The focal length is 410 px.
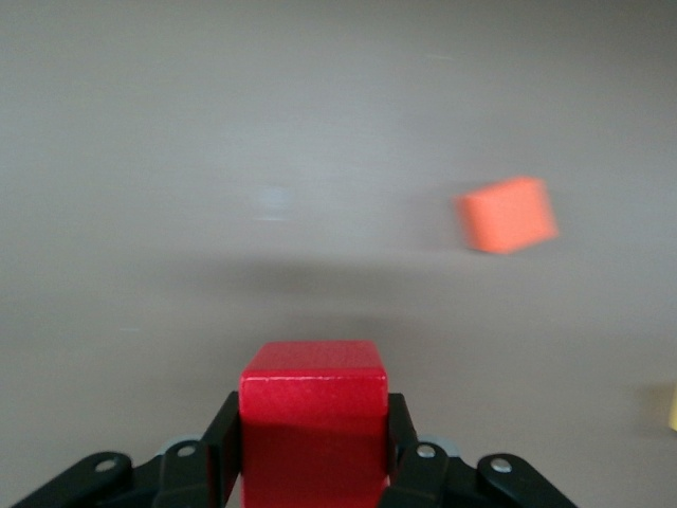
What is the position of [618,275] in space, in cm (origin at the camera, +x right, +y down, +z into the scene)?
(25.8, 1.6, 38.0)

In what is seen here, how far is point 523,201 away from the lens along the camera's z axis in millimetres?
328

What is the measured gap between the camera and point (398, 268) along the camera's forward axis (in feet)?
1.211

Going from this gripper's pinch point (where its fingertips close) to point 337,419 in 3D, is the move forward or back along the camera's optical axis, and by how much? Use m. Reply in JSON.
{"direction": "back", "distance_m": 0.028}

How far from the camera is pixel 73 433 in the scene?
374mm

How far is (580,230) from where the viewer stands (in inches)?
14.68

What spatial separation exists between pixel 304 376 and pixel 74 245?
31.3cm

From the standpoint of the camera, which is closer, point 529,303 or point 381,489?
point 381,489

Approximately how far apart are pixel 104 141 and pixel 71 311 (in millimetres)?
152

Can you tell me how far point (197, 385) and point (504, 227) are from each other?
0.302m

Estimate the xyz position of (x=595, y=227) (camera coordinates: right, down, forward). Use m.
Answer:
(0.232, -0.029, 0.373)

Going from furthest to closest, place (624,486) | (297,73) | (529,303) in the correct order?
(624,486)
(529,303)
(297,73)

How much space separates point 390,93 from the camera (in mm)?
350

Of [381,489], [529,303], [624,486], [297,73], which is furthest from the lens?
[624,486]

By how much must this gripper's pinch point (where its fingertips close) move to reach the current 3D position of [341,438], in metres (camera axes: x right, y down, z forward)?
(0.010, -0.002, -0.027)

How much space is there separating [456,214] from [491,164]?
0.174 ft

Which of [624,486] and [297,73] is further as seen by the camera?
[624,486]

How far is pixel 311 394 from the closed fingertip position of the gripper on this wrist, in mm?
33

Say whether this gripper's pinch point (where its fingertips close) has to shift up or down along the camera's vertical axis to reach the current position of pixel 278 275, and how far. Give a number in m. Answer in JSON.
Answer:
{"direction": "up", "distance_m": 0.047}

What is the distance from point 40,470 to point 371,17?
502mm

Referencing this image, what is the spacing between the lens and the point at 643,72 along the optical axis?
0.358 m

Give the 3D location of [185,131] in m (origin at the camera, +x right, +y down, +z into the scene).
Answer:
(-0.132, -0.108, 0.346)

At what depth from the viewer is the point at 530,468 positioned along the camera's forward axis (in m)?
0.106

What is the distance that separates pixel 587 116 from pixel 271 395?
1.217 ft

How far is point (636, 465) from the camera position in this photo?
40.4cm

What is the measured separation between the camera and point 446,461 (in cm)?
11.1
